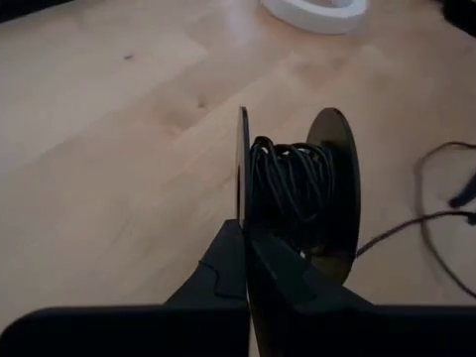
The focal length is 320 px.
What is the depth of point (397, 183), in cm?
21.8
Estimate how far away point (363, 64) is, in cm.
29.9
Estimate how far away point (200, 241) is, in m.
0.17
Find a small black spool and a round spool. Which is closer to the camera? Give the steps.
Small black spool: at (329, 132), depth ~ 13.5 cm
Round spool: at (318, 19), depth ~ 30.7 cm
Depths: 13.5 < 30.7
Closer: small black spool
